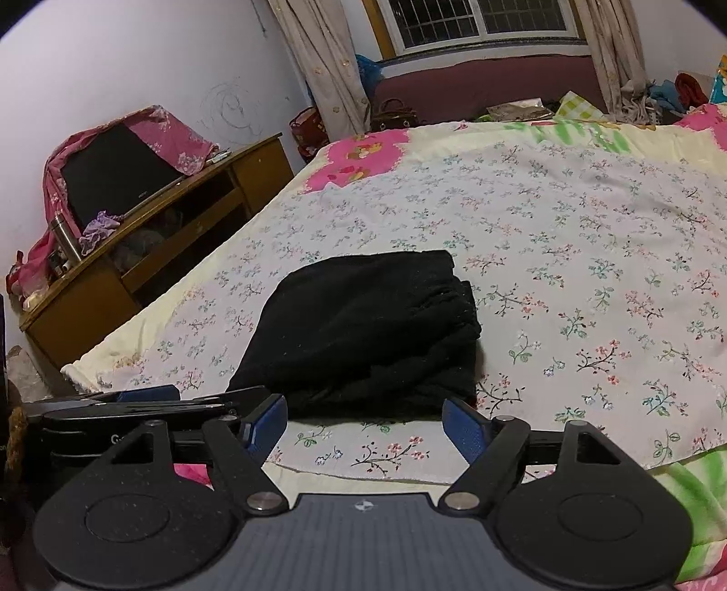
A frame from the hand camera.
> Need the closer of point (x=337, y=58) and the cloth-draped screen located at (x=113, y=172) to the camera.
The cloth-draped screen located at (x=113, y=172)
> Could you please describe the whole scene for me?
This is a bedroom seen from a gripper, with dark jaws in the foreground. A folded black cloth item lies on a wide bed covered with a floral sheet. Behind it are a wooden cabinet with a cloth-draped screen, pale curtains and a barred window.
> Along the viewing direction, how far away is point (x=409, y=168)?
About 30.8 inches
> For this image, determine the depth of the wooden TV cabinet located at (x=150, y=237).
About 37.3 inches
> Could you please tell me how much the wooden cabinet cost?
Sorry, the photo can't tell me that.
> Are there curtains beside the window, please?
Yes, there are.
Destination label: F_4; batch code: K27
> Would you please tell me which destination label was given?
The destination label given is F_4.
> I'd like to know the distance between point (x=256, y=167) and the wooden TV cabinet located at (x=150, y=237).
About 22.7 inches
